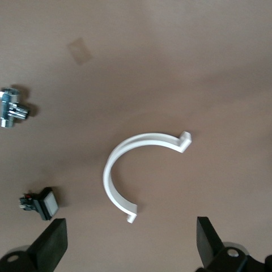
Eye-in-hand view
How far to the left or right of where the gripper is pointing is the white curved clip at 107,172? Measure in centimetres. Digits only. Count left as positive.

5.4

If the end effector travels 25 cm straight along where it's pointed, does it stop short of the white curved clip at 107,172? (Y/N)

N

